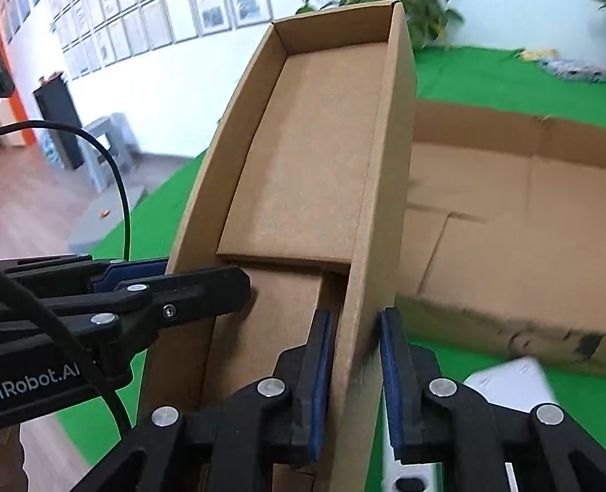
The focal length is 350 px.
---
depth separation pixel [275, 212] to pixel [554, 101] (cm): 46.7
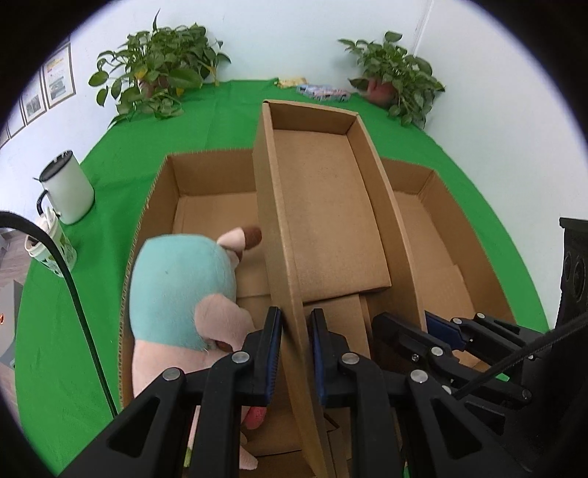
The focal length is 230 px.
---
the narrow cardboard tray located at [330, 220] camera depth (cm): 15.6
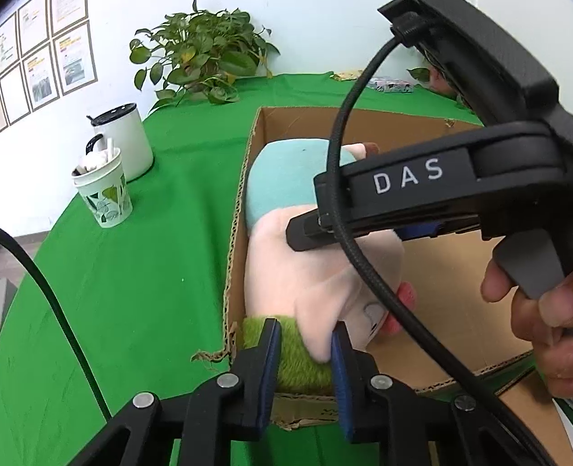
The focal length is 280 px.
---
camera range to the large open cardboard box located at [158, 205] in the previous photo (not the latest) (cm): 22.8
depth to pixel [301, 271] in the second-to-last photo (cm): 13.9
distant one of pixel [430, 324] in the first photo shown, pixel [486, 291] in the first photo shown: pixel [486, 291] in the first photo shown
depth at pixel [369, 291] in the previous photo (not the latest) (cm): 14.9
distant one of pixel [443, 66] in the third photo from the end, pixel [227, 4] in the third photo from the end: pixel [227, 4] in the third photo from the end
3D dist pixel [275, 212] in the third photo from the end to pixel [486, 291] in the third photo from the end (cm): 27.2
